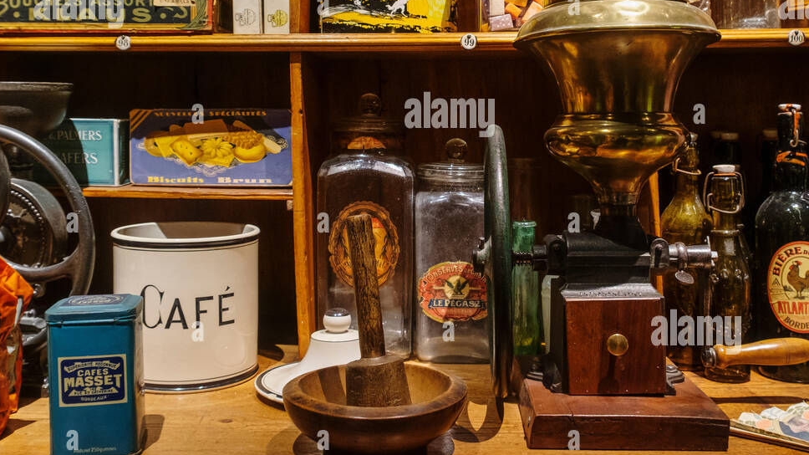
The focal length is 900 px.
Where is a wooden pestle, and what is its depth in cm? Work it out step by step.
Pixel: (374, 360)
Edges: (358, 217), (379, 406)
Size in pixels = sqrt((379 - 358)^2 + (406 - 217)^2) = 190 px
Physical size ≈ 16.9 cm
Depth = focal length * physical size / size in pixels = 900 * 16.9 / 190 = 80.1 cm
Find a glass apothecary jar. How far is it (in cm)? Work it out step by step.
Pixel: (389, 212)
Edges: (361, 99), (389, 351)
Size in pixels = sqrt((389 - 361)^2 + (351 - 99)^2) = 254 px
Physical size ≈ 28.8 cm
Depth = focal length * physical size / size in pixels = 900 * 28.8 / 254 = 102.0 cm
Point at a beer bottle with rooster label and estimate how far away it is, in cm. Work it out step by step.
Pixel: (794, 257)
Edges: (787, 104), (798, 380)
Size in pixels = sqrt((798 - 787)^2 + (380 - 104)^2) = 276 px
Physical size ≈ 28.9 cm
Depth = focal length * physical size / size in pixels = 900 * 28.9 / 276 = 94.2 cm
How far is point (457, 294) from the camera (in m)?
0.983
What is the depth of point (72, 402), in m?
0.756
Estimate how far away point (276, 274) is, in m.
1.171
